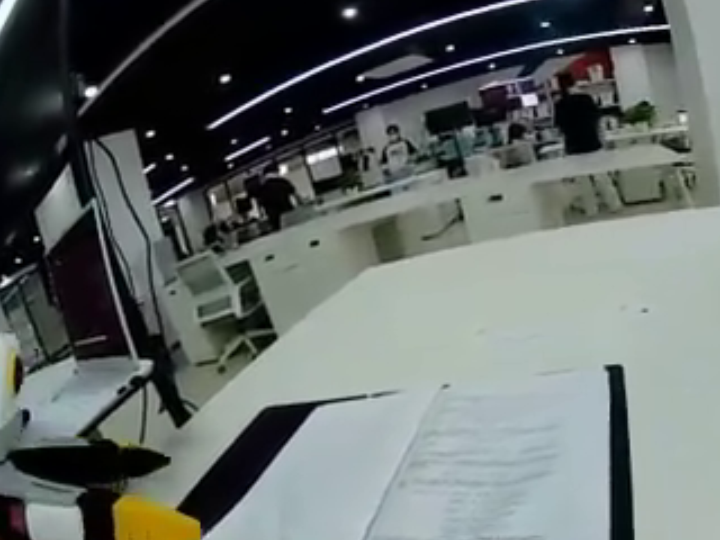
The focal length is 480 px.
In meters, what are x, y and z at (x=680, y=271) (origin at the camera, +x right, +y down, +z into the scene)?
(0.479, -0.015, 0.604)

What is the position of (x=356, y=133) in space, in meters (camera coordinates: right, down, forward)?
(-0.126, -1.855, 6.370)

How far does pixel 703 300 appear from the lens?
1.610 feet

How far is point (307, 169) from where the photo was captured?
6.467m

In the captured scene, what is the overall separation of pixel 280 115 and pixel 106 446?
649.9cm

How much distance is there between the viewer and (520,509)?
285mm

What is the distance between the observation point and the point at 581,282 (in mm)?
698

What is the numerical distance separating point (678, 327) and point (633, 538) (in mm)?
322

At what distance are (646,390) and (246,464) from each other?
45.7 centimetres

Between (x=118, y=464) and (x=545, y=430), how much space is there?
1.115 ft

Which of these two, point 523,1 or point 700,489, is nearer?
point 700,489

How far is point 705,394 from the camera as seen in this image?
0.325 meters

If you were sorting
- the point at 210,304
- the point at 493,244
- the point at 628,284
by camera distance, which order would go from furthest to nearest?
the point at 210,304, the point at 493,244, the point at 628,284

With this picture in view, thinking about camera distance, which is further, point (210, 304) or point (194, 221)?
point (194, 221)

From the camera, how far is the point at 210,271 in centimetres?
340.6

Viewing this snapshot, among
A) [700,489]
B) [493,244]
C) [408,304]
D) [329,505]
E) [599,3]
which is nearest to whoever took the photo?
[700,489]

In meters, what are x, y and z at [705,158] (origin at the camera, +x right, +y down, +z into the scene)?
(1.980, -0.783, 2.264)

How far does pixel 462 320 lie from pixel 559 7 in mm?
6434

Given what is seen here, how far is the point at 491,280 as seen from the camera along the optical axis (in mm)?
867

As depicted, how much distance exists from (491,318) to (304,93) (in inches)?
240.38

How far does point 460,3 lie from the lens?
4670 millimetres

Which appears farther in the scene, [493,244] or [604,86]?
[604,86]

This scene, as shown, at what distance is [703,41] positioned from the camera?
1.924 metres
